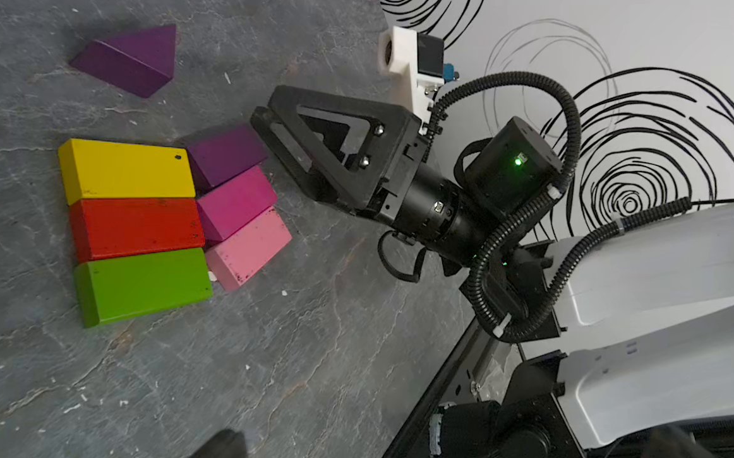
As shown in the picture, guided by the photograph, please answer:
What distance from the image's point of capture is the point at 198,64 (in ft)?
1.11

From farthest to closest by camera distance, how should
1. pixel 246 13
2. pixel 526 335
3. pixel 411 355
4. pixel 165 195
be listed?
pixel 411 355 → pixel 246 13 → pixel 526 335 → pixel 165 195

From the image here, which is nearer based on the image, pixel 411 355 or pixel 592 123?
pixel 411 355

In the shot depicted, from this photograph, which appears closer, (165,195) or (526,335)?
(165,195)

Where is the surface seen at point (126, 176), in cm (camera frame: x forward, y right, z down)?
(26.1, -12.8, -2.8)

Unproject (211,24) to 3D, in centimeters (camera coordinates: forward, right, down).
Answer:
(35.8, -11.9, -15.3)

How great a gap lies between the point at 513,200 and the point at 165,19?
279 mm

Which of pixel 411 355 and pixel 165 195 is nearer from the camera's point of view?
pixel 165 195

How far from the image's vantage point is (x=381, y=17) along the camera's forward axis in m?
0.61

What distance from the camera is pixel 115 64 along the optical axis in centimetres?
26.9

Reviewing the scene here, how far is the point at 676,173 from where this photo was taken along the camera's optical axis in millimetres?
518

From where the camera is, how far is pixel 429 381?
1.519 ft

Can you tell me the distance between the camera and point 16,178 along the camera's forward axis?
0.775ft

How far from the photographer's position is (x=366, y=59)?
54.5 cm

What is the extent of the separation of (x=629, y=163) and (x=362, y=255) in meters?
0.41

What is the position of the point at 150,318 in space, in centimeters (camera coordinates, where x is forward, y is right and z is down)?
(26.5, -11.6, 4.6)

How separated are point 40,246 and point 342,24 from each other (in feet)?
1.29

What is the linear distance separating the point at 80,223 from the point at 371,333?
24.2cm

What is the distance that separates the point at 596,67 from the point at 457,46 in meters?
0.21

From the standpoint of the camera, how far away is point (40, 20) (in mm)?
263

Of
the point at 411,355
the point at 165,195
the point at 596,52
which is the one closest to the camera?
the point at 165,195

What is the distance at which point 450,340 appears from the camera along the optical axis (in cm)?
52.3

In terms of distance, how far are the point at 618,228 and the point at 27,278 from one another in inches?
14.05
